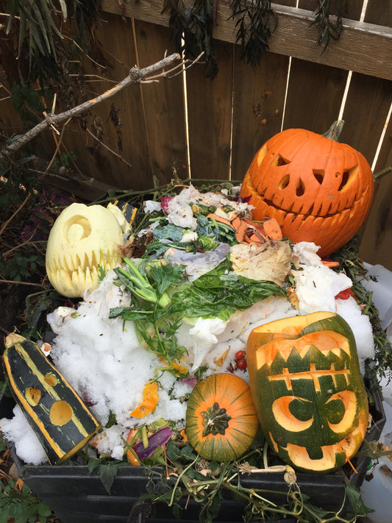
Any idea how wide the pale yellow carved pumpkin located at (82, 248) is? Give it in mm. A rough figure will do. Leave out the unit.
158
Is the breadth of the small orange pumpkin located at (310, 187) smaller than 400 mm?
Yes.
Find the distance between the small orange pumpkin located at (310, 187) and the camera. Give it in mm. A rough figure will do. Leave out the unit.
1149
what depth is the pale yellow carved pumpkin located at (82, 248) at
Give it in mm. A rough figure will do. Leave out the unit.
1137
